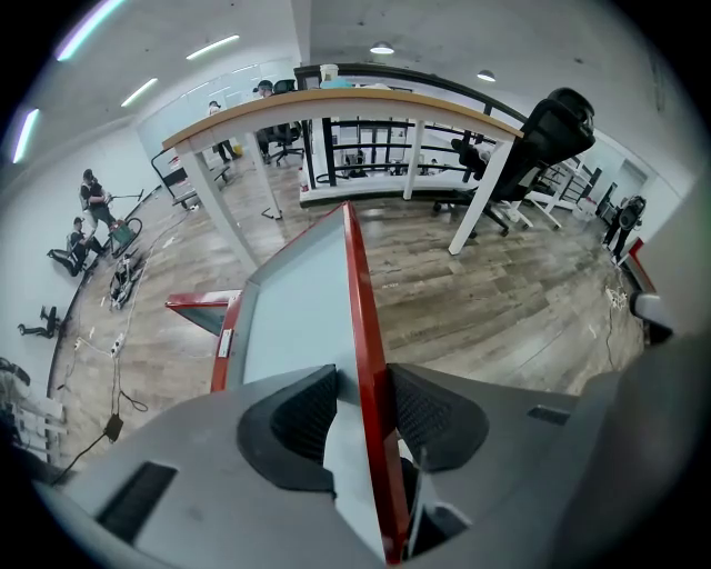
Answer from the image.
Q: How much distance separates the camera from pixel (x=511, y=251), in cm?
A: 104.4 centimetres.
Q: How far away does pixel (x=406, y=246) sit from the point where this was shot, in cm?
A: Somewhere near 103.2 centimetres.
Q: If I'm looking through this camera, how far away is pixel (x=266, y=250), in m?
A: Looks like 1.017 metres.
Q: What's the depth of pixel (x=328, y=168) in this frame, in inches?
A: Close to 46.7 inches.
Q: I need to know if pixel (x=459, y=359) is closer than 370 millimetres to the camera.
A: no
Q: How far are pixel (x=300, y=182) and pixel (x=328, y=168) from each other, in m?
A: Approximately 0.253 metres.
